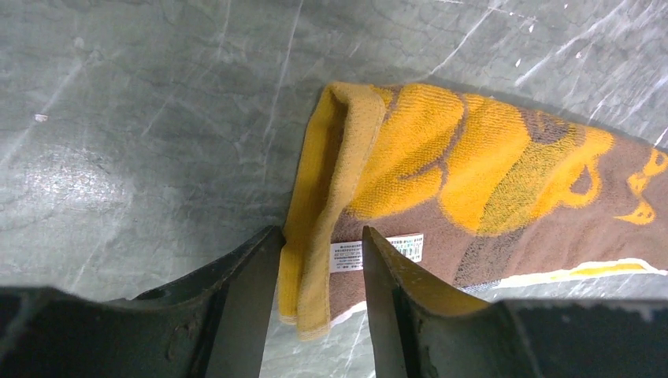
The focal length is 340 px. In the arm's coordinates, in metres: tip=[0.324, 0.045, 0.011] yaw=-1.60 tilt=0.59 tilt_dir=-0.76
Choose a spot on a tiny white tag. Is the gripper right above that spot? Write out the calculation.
Tiny white tag: at (344, 251)
Going straight down, the gripper lands at: (319, 231)
Gap right in the image ~ 0.015 m
Gap up in the image ~ -0.018 m
Image right, in the arm's axes = (cos(yaw), sin(yaw)) = (cos(-1.60), sin(-1.60)) = (-0.029, -1.000)
Image up, in the arm's axes = (-sin(yaw), cos(yaw)) = (1.000, -0.029)
Move = gap right * image right + gap up * image up = 0.015 * (-0.029, -1.000) + (-0.018) * (1.000, -0.029) = (-0.018, -0.014) m
Goal = tip + move = (0.324, 0.045) + (-0.018, -0.014) = (0.306, 0.031) m
Length of the move = sqrt((-0.018)**2 + (-0.014)**2) = 0.023 m
Lined up (within 0.02 m)? 0.023 >= 0.02, so no
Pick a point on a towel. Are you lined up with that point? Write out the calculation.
Towel: at (527, 192)
Going straight down, the gripper lands at: (319, 231)
Gap right in the image ~ 0.141 m
Gap up in the image ~ -0.011 m, after correcting for the viewing angle (in raw pixels, the point is above the landing spot)
Image right, in the arm's axes = (cos(yaw), sin(yaw)) = (cos(-1.60), sin(-1.60)) = (-0.029, -1.000)
Image up, in the arm's axes = (-sin(yaw), cos(yaw)) = (1.000, -0.029)
Move = gap right * image right + gap up * image up = 0.141 * (-0.029, -1.000) + (-0.011) * (1.000, -0.029) = (-0.015, -0.141) m
Goal = tip + move = (0.324, 0.045) + (-0.015, -0.141) = (0.309, -0.096) m
Length of the move = sqrt((-0.015)**2 + (-0.141)**2) = 0.142 m
Lined up (within 0.02 m)? 0.142 >= 0.02, so no
